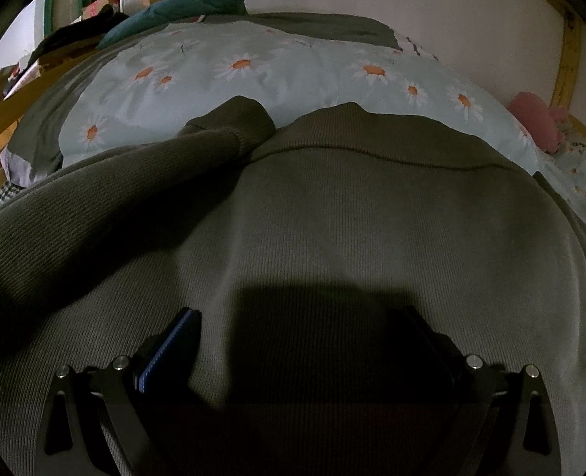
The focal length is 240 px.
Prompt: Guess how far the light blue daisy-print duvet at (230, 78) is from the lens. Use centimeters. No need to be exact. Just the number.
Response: 22

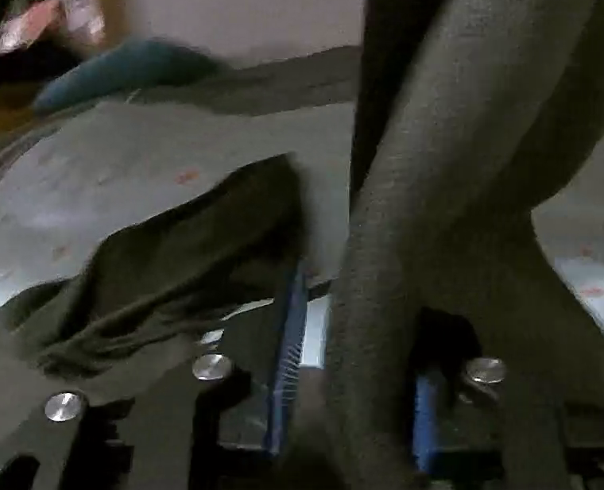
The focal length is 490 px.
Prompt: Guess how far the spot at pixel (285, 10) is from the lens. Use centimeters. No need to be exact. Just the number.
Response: 116

